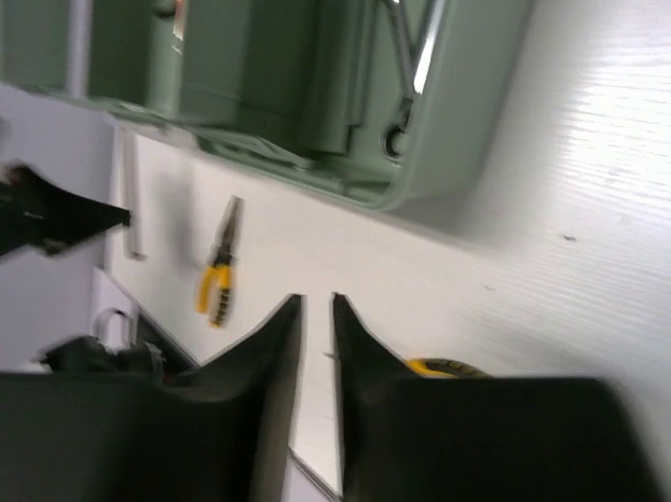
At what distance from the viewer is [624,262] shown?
23.8 centimetres

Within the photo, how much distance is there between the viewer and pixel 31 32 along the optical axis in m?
0.291

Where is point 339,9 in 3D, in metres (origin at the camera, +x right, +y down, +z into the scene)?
(0.003, -0.206, 0.360)

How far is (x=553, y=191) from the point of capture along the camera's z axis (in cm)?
26.3

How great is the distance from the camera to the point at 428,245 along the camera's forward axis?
0.325m

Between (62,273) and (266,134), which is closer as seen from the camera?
(266,134)

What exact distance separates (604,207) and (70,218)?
0.488 m

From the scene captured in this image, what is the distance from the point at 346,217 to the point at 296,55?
14.3 centimetres

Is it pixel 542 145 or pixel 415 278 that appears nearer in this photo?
pixel 542 145

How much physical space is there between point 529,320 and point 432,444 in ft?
0.902

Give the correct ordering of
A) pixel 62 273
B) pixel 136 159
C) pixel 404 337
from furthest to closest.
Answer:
pixel 62 273, pixel 136 159, pixel 404 337

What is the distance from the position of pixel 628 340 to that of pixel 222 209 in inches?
16.92

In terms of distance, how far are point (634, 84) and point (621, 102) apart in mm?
11

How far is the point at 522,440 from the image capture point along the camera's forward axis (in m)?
0.031

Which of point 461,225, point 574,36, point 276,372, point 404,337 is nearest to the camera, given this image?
point 276,372

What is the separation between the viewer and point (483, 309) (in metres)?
0.297

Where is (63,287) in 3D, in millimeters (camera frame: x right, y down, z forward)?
(-527, 70, 810)

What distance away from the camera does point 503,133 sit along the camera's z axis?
0.931 feet

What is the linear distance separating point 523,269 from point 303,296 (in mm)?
218

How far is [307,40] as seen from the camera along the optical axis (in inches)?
14.24

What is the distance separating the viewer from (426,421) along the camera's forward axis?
0.032 m

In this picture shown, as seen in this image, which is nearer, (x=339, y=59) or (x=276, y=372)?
(x=276, y=372)

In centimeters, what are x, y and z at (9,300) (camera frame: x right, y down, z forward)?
(-58.9, 8.9, 75.3)
